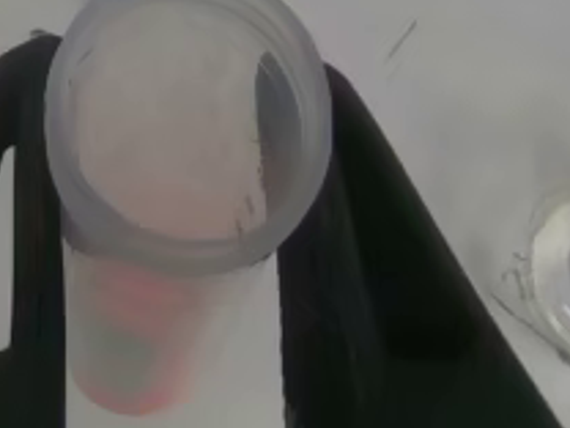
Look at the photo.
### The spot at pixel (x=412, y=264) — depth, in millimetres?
The depth is 93 mm.

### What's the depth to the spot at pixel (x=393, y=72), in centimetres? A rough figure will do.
Its depth is about 36 cm.

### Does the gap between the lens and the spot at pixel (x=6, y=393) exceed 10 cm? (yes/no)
No

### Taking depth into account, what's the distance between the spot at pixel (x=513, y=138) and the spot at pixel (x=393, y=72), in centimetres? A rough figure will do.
I get 5 cm.

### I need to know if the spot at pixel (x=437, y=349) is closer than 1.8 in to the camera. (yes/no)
No

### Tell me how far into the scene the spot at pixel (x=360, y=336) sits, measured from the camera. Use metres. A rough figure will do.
The camera is 0.09 m from the spot at pixel (x=360, y=336).

